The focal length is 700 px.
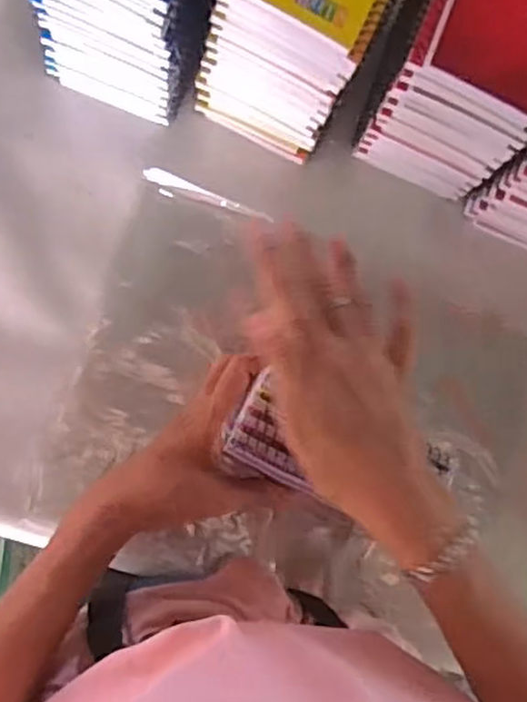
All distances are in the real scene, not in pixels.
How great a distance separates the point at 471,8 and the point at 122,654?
16.16 inches

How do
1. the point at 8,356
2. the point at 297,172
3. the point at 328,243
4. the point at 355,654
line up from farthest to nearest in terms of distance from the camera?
1. the point at 297,172
2. the point at 8,356
3. the point at 328,243
4. the point at 355,654

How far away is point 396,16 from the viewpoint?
51.2cm

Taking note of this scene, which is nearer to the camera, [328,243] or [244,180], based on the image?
[328,243]

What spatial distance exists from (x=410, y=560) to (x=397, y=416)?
0.240ft

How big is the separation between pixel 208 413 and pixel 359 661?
0.559 ft

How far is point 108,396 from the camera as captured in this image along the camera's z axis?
0.490 meters

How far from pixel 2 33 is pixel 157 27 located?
0.149 metres

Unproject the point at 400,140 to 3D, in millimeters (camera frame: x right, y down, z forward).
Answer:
(93, -142, 500)

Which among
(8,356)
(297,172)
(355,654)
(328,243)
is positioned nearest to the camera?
(355,654)

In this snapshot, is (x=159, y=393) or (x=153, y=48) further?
(x=159, y=393)

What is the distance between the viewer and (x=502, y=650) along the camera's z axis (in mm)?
334

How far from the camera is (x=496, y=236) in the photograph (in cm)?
55.7

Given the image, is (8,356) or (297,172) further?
(297,172)

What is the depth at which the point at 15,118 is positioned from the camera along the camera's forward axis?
501 mm

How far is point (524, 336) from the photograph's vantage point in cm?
56.2

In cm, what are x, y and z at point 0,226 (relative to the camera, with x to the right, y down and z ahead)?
(-18.2, -8.4, 48.9)

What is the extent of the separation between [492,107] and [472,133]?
30 mm

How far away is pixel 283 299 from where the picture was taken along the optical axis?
0.384 m

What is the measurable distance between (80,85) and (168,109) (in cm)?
6.3

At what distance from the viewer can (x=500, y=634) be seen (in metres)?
0.337

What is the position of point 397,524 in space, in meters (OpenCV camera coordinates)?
(0.067, 0.088, 0.347)

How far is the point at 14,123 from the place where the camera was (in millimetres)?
500
